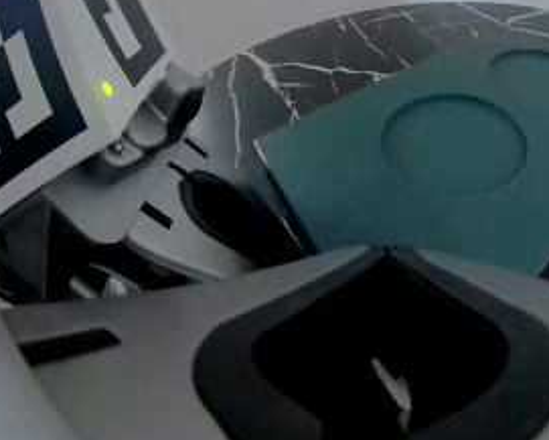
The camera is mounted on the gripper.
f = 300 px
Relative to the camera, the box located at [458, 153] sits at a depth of 134mm.
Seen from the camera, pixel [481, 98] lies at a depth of 144mm.
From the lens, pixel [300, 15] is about 1275mm away.
